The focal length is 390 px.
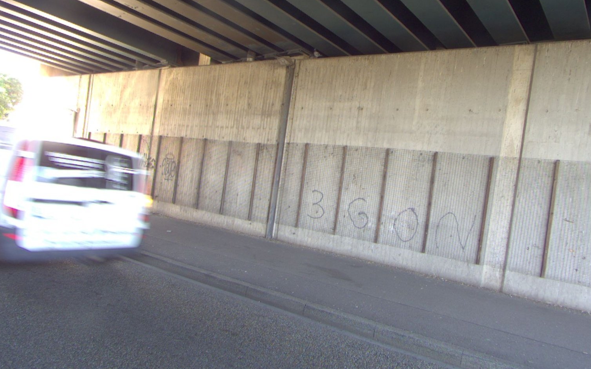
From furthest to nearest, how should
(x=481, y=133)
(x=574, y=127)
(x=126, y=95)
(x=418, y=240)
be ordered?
1. (x=126, y=95)
2. (x=418, y=240)
3. (x=481, y=133)
4. (x=574, y=127)

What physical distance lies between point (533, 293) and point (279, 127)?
22.1ft

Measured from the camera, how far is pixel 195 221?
1168cm

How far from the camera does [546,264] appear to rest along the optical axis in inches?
252

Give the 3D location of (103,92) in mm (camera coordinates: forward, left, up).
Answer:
(15056, 7141, 3291)

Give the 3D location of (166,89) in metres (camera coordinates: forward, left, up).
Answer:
(12.89, 4.12, 2.93)

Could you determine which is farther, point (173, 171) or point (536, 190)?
point (173, 171)

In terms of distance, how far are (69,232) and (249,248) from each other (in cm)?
410

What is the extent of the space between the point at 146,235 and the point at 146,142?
8.36 m

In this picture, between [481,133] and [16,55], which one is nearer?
[481,133]

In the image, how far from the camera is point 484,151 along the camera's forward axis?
7216 mm

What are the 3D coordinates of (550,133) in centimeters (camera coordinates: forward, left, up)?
(661, -453, 87)

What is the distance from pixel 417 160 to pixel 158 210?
16.7 feet

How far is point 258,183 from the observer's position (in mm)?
10347

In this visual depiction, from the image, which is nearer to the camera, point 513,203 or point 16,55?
point 513,203

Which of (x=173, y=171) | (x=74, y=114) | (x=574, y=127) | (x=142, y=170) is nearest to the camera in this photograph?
(x=142, y=170)

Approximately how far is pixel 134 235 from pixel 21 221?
54.3 inches

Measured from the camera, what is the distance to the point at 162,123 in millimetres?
12890

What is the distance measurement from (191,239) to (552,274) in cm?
721

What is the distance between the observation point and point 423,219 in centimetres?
777

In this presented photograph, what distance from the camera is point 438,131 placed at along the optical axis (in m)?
7.75

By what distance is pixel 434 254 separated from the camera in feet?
24.8

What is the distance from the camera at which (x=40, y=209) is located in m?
4.52
